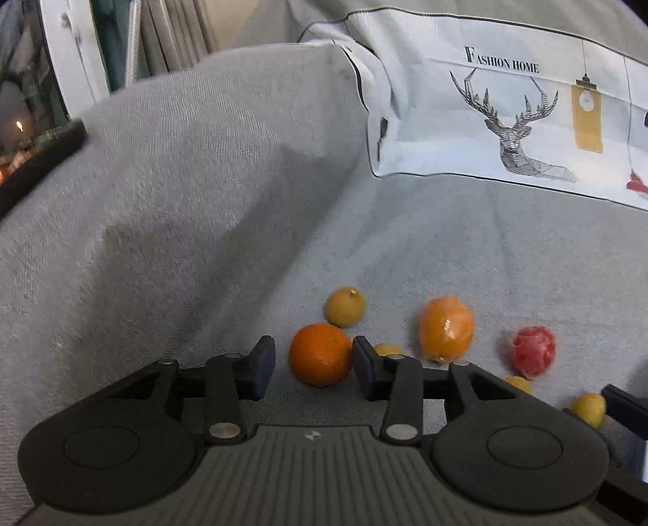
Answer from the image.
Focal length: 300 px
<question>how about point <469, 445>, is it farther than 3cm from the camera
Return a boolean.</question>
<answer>True</answer>
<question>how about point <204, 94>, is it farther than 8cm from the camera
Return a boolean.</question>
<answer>True</answer>
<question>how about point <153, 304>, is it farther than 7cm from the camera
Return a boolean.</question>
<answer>True</answer>
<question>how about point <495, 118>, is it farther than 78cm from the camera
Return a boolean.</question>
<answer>False</answer>
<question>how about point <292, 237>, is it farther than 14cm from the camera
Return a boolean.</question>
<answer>True</answer>
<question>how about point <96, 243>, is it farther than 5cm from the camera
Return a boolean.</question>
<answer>True</answer>
